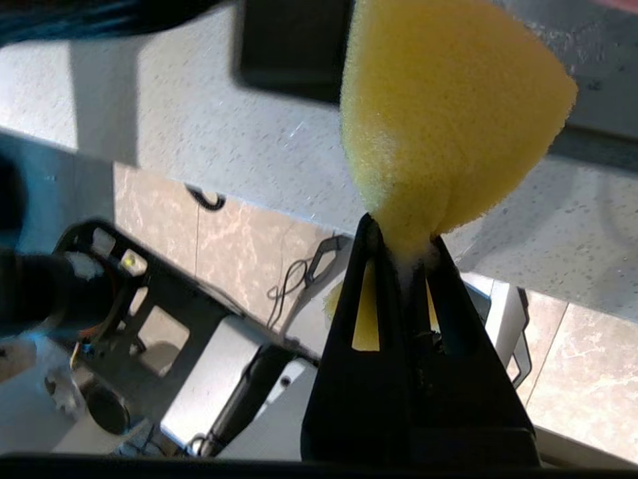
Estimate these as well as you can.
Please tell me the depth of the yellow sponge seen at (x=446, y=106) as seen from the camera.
9.2 cm
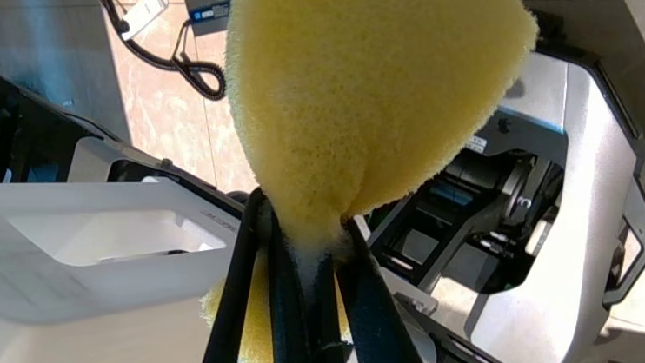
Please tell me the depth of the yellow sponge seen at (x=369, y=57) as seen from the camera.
10.6 cm
